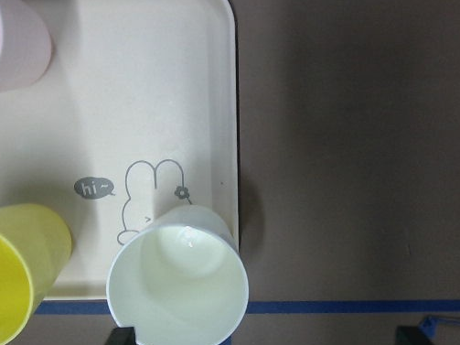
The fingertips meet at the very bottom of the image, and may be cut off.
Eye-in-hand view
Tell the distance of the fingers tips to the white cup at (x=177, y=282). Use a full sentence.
Measured at the fingertips, my distance to the white cup at (x=177, y=282) is 159 mm.
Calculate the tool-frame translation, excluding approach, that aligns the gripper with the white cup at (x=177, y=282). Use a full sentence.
To center the white cup at (x=177, y=282) on the tool axis, the gripper moves 56 mm to the left and 32 mm down.
